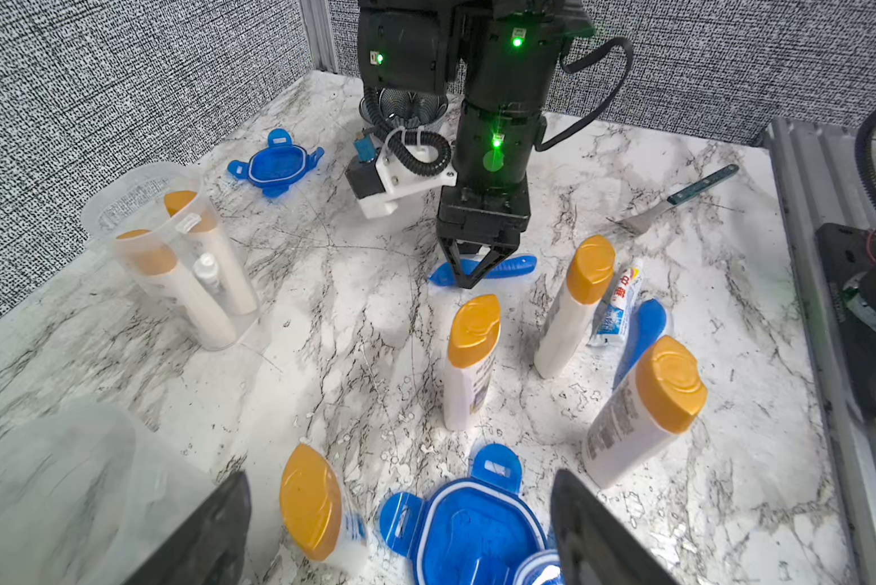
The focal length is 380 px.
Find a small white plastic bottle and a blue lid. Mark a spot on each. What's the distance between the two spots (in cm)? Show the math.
Small white plastic bottle: pixel (588, 278), depth ≈ 22.2 cm
Blue lid: pixel (467, 536), depth ≈ 24.2 cm
Gap in the image plane ≈ 16.8 cm
Depth gap = 24.2 - 22.2 = 2.0 cm
Straight-line distance = sqrt(gap in the image plane^2 + depth gap^2) = sqrt(16.8^2 + 2.0^2) = 16.9 cm
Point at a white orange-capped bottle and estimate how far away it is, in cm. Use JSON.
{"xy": [652, 409], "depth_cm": 18.7}
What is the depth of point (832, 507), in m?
0.243
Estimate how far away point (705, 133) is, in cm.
55.8
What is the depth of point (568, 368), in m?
0.310
